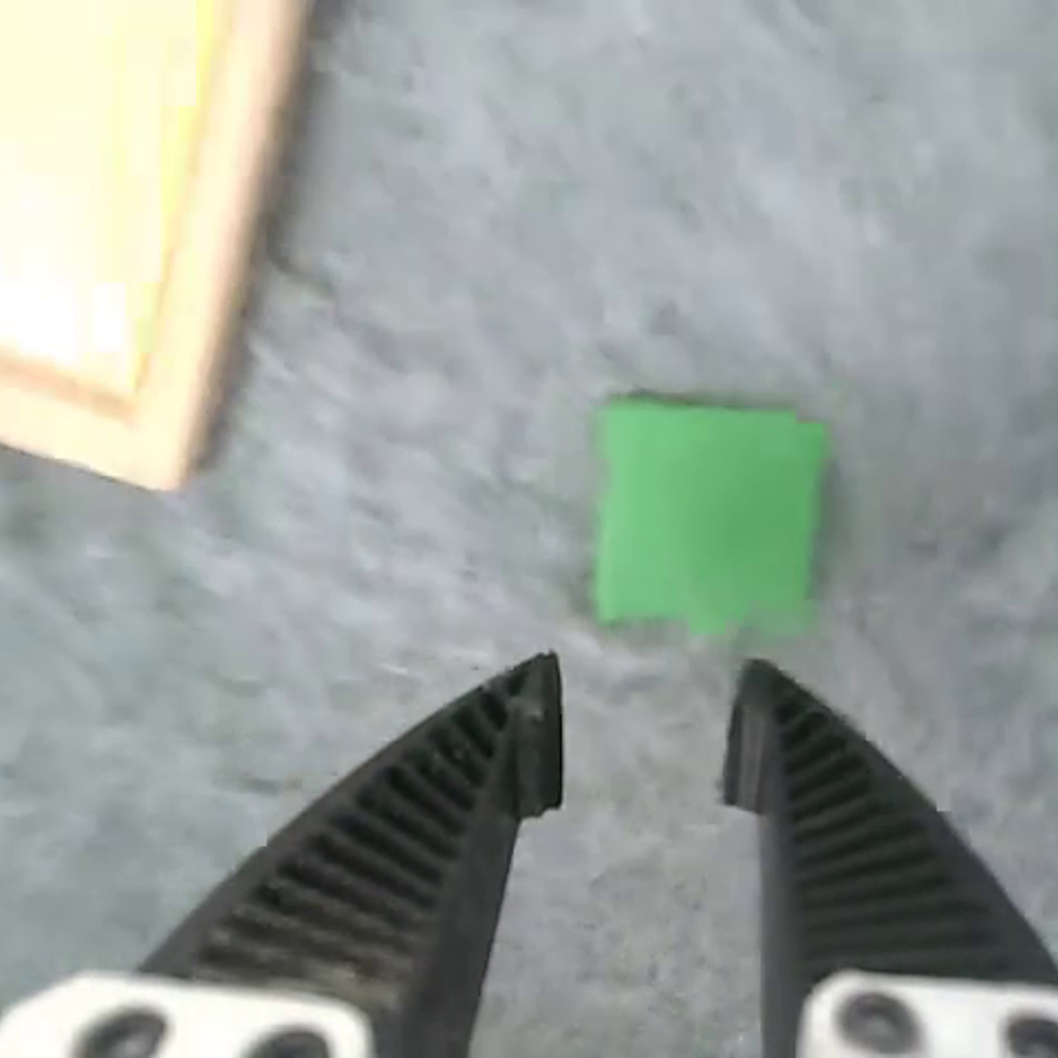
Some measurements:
Tell me the width of the green square at column 706, row 514 in the real world. I need it in cm. A rough figure will do. Leave out the unit.
4
